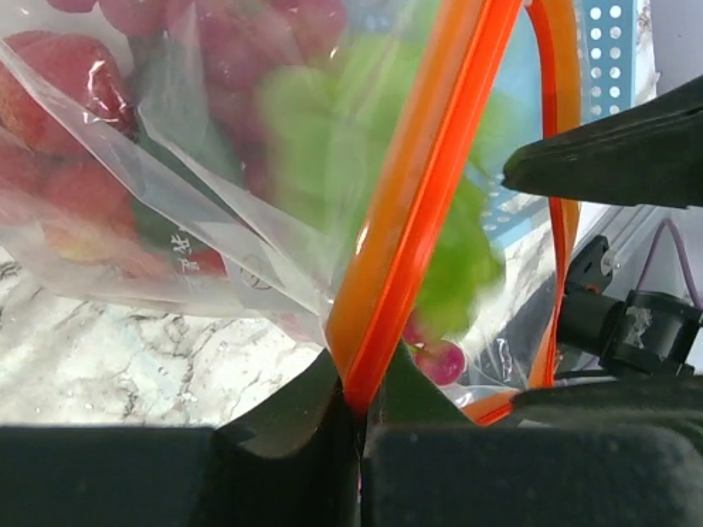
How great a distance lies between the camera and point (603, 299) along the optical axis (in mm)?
538

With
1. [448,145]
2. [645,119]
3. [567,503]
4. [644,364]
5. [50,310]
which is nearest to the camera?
[567,503]

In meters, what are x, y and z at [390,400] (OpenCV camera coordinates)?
(0.006, 0.022, 0.089)

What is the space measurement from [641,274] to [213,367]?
0.58 metres

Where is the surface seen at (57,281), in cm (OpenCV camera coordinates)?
(-14.0, 0.8, 27.5)

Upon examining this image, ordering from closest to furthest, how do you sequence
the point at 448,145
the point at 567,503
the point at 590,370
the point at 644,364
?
the point at 567,503 < the point at 448,145 < the point at 644,364 < the point at 590,370

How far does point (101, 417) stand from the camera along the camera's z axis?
1.016 ft

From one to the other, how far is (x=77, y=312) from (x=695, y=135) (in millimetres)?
279

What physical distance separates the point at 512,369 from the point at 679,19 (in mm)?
432

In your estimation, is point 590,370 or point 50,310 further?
point 590,370

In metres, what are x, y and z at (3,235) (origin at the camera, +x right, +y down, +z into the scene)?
(-0.155, -0.012, 0.259)

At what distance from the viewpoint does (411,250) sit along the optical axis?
8.8 cm

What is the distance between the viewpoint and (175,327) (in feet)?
1.06

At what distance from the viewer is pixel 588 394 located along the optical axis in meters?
0.13

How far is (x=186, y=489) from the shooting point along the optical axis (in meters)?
0.03

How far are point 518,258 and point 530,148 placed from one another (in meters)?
0.38

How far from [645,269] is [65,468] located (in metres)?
0.77

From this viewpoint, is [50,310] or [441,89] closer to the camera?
[441,89]

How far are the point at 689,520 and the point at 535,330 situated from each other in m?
0.57

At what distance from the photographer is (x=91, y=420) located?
30.6 cm

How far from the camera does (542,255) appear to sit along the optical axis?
543 millimetres

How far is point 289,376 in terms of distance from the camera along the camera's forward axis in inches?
15.07

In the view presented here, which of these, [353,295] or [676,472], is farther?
[353,295]
